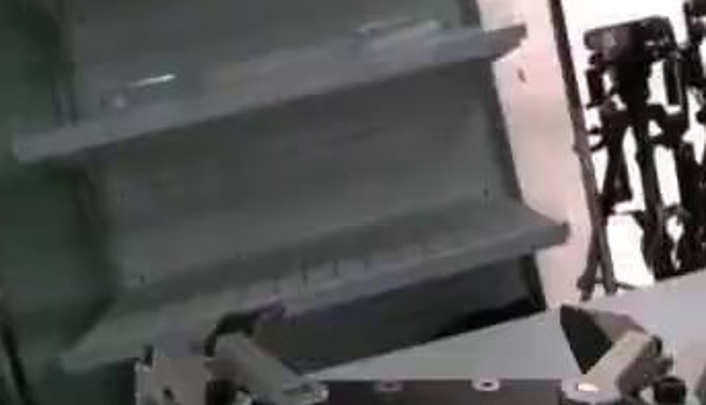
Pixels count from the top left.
Estimate how far from the lens the surface at (x=262, y=66) is. Give it in meters. Leave out the unit.
Answer:
1.5
Report the depth value at the surface at (x=186, y=278). Give it in meters. Leave out the unit.
Answer:
1.5
Between the surface at (x=237, y=173) and the surface at (x=694, y=278), which is nearer the lens?
Answer:
surface at (x=694, y=278)
